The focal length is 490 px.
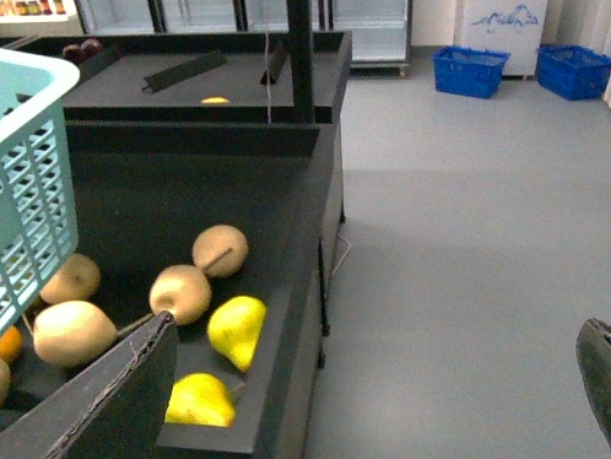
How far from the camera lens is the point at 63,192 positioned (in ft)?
1.47

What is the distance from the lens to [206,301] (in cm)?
63.2

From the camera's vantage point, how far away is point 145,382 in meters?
0.09

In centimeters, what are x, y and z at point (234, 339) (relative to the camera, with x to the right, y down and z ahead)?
(-7.8, 12.2, 55.0)

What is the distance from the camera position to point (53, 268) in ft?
1.55

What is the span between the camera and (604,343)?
8.8 centimetres

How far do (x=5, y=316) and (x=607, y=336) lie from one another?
0.45m

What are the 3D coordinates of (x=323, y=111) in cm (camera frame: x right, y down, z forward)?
(3.5, -22.7, 93.2)

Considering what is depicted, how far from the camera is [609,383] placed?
0.09 m

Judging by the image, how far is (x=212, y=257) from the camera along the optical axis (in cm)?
67.5

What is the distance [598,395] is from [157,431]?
0.08 m

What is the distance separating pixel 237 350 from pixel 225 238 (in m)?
0.19

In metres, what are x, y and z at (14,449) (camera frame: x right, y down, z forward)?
(-0.038, 0.029, 0.066)

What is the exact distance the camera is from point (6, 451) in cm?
6.6

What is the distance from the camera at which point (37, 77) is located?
16.82 inches
